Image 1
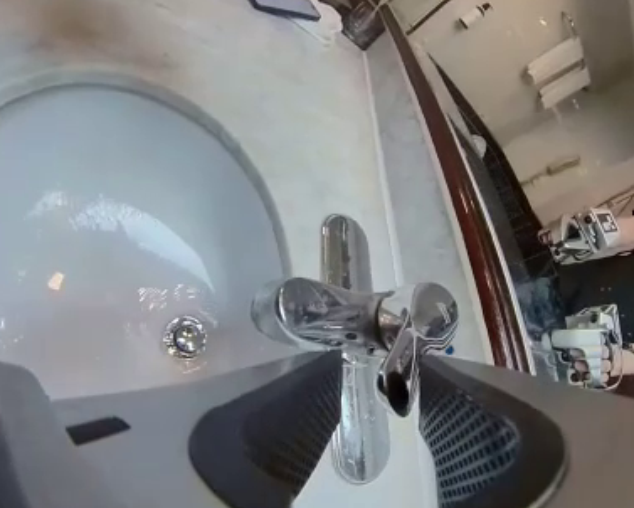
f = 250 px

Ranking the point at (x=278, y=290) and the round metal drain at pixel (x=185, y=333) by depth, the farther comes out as the round metal drain at pixel (x=185, y=333).
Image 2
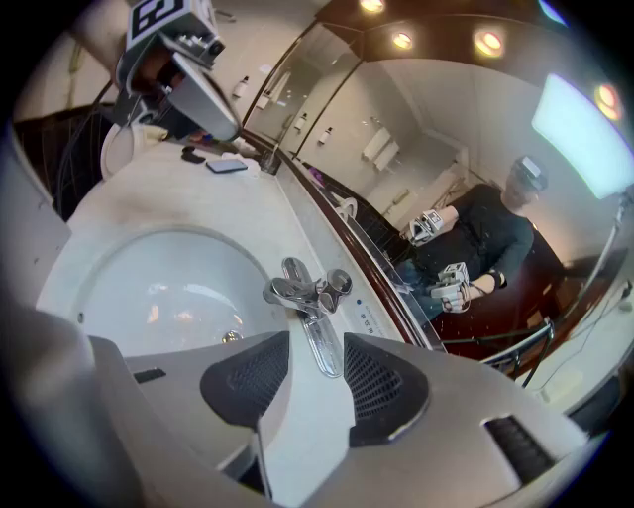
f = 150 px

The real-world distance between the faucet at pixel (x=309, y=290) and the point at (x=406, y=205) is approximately 174.1 cm.
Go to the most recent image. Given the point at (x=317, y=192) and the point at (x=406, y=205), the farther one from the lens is the point at (x=406, y=205).
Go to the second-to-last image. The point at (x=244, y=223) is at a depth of 27.5 cm.
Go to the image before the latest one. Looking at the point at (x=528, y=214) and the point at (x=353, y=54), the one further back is the point at (x=528, y=214).
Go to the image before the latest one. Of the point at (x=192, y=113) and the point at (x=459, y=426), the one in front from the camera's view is the point at (x=459, y=426).
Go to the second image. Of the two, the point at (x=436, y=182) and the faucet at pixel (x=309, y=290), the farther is the point at (x=436, y=182).
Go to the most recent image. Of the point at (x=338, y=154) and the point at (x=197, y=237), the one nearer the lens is the point at (x=197, y=237).
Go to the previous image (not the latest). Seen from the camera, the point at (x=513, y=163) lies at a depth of 131.6 cm.
